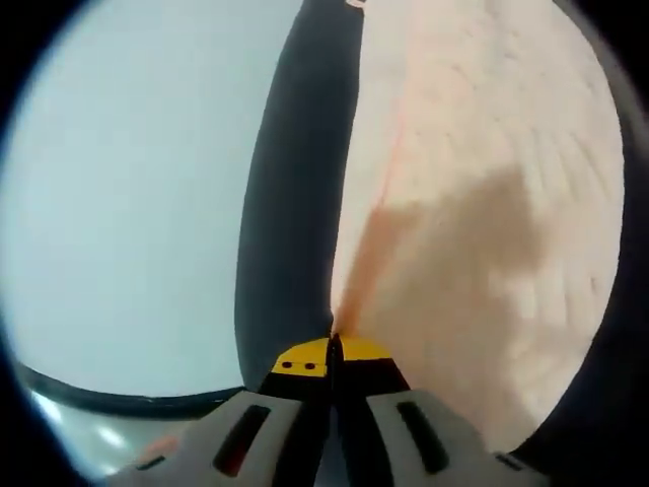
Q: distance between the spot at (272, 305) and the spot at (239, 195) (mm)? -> 242 millimeters
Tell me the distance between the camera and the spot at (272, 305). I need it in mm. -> 259 millimeters
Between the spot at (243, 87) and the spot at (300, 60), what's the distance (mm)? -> 157 millimeters
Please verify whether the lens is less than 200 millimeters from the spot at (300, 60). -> no
